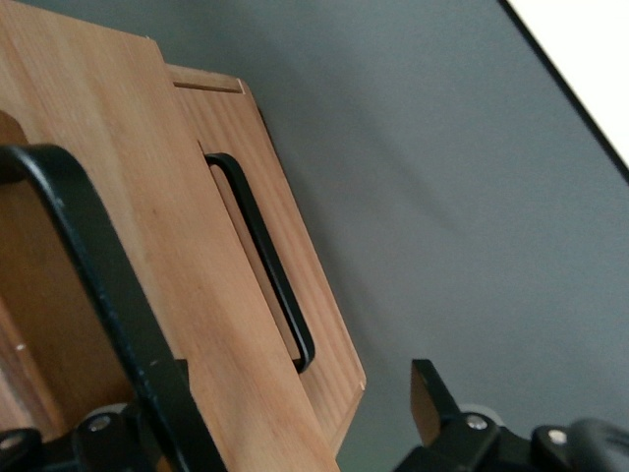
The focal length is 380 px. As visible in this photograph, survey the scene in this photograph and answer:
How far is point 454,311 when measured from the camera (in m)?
0.357

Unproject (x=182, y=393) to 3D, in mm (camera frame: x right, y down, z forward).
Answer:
(-37, 43, 102)

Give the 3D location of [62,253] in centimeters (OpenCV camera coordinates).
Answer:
(-8.2, 0.5, 12.0)

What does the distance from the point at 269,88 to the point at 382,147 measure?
0.407 feet

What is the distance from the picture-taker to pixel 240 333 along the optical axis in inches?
7.29

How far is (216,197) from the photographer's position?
0.665ft

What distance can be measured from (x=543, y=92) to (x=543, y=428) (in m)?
0.271

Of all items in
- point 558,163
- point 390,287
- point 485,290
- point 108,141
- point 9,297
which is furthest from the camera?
point 390,287

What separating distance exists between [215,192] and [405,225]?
0.201m

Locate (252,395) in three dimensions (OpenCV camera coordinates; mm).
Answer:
(-32, 75, 178)

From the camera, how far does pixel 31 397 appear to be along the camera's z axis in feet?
0.384

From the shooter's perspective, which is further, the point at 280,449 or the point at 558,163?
the point at 558,163

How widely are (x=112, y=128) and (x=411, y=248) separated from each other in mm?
271

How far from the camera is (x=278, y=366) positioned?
20.3 centimetres

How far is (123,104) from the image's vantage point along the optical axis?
0.163 metres

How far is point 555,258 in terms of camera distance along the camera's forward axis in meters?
0.311

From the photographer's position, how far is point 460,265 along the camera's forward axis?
0.343 meters

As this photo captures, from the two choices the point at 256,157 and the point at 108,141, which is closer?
the point at 108,141

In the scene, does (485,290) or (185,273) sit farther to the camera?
(485,290)

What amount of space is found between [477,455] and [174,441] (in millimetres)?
72

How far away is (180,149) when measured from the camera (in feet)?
0.614

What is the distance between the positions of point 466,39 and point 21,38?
28.5 cm

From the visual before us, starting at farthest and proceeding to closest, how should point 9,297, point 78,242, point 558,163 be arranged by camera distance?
point 558,163
point 9,297
point 78,242
